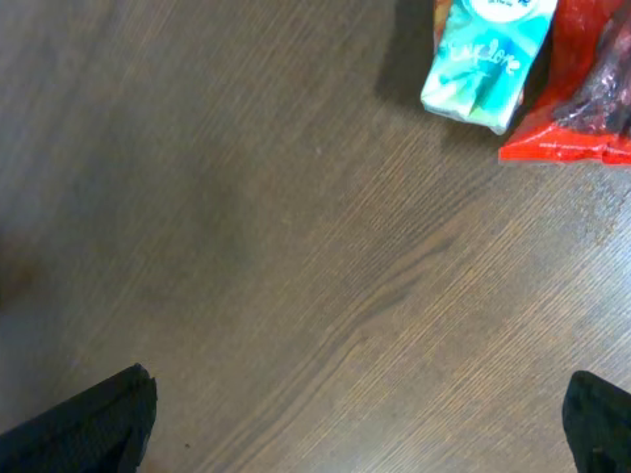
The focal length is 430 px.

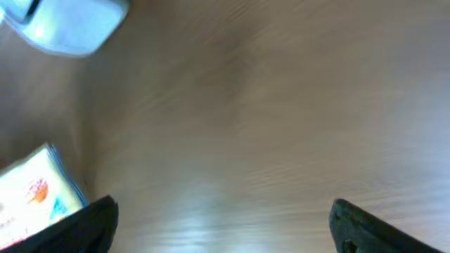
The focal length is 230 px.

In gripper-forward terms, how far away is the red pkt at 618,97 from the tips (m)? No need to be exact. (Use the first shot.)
0.16
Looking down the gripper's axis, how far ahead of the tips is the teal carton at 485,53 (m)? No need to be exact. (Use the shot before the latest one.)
0.18
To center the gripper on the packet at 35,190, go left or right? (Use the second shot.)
left
